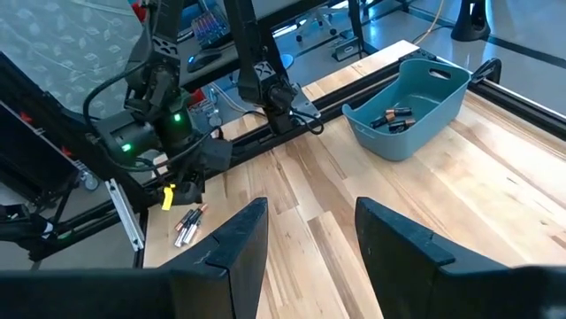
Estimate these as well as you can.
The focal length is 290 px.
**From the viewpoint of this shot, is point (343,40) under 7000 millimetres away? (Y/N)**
Y

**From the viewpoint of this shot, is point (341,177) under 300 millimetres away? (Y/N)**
N

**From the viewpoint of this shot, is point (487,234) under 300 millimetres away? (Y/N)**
N

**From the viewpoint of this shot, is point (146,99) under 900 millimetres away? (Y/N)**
Y

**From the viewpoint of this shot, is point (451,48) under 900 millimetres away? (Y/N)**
N

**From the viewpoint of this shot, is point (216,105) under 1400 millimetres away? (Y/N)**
N

